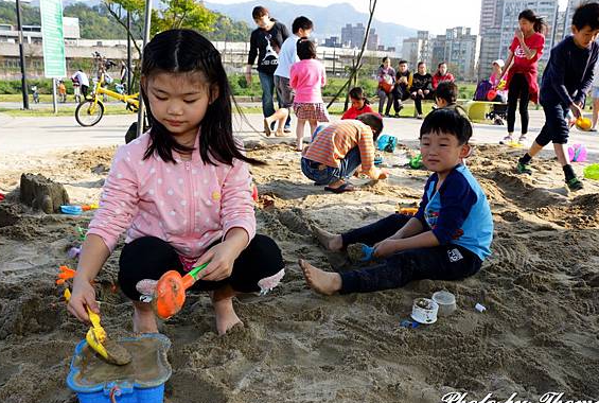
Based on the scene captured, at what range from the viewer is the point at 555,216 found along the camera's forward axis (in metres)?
3.64

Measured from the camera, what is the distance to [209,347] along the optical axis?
179cm

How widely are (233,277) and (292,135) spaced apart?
565 centimetres

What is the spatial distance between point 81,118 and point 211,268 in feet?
23.5

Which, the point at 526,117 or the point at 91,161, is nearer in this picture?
the point at 91,161

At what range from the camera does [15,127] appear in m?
7.45

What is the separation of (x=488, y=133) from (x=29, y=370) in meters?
8.00

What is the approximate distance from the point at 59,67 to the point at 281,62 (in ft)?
17.5

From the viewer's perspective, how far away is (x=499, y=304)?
2200mm

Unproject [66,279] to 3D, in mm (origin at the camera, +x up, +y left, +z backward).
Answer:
(-345, 1032, -2306)

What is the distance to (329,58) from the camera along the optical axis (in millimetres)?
26152

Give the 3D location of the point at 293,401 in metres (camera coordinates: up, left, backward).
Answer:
(-0.60, 0.02, -1.55)

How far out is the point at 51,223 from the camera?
3195 mm

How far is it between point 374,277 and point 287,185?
2234mm

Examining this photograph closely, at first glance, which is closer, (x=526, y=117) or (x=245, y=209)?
(x=245, y=209)

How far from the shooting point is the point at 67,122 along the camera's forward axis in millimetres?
8405

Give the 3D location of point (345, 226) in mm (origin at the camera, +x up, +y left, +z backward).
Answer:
(-160, -294, -3333)

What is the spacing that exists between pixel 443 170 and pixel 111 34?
54.9 meters

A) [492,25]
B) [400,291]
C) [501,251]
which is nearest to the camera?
[400,291]

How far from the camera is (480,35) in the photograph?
29.0 m

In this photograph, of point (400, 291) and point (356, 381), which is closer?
point (356, 381)

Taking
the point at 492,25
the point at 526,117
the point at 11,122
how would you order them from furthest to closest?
1. the point at 492,25
2. the point at 11,122
3. the point at 526,117

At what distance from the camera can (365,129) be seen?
4.07 meters
